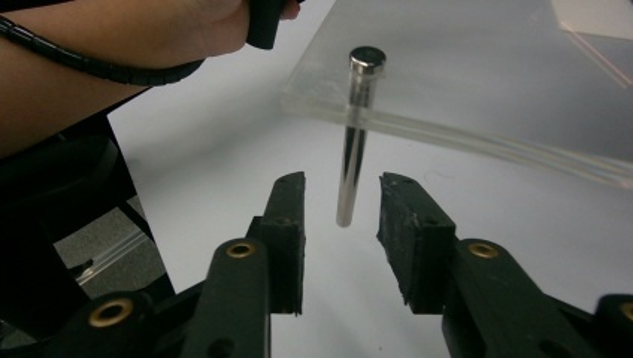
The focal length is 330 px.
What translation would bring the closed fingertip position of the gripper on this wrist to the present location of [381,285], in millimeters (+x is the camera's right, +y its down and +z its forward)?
(23, 45, 44)

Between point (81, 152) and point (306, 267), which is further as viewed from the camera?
point (81, 152)

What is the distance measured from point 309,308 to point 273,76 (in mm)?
281

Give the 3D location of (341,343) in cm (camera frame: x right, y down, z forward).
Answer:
(1.1, 7.3, 14.4)

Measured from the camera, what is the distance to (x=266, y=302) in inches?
2.23

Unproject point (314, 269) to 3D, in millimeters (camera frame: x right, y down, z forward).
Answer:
(-1, 49, 175)

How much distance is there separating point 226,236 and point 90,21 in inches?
6.25

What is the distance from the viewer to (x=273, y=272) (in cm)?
7.7

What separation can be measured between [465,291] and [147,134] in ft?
1.27

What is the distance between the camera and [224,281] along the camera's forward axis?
6.1 centimetres

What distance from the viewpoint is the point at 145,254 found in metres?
1.33

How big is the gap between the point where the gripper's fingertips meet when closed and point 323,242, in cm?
7.9

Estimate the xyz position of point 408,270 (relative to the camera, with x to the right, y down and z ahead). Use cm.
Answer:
(2.2, 2.2, 7.9)

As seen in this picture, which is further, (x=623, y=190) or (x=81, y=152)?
(x=81, y=152)

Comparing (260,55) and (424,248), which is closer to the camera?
(424,248)

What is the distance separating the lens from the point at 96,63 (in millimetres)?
205

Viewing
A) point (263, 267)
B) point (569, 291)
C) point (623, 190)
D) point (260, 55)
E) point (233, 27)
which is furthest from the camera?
point (260, 55)

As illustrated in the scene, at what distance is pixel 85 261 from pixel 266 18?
5.148 feet

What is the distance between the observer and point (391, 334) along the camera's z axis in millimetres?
140

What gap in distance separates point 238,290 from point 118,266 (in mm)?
1530

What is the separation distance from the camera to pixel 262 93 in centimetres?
35.2

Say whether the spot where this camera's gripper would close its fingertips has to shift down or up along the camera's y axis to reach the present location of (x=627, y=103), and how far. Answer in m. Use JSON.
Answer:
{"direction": "up", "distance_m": 0.050}

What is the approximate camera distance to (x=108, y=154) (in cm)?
30.1

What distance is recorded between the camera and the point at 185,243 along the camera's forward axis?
0.727 feet

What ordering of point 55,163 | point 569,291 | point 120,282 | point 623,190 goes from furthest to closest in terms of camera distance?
point 120,282
point 55,163
point 623,190
point 569,291

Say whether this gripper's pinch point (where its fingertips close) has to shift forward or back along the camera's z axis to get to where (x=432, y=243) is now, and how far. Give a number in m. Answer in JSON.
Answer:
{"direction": "back", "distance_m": 0.039}

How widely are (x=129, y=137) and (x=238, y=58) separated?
0.18 metres
